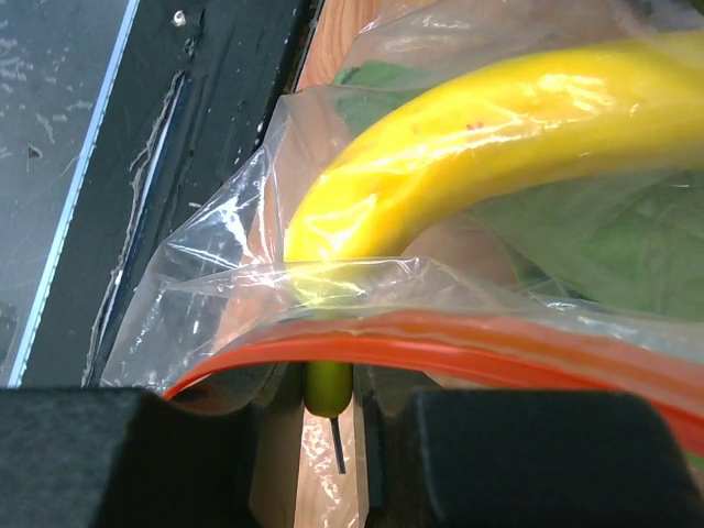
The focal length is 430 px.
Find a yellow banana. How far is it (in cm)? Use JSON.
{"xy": [519, 123], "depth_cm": 10.4}
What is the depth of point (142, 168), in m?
0.264
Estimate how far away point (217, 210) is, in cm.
24.4
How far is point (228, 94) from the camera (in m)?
0.252
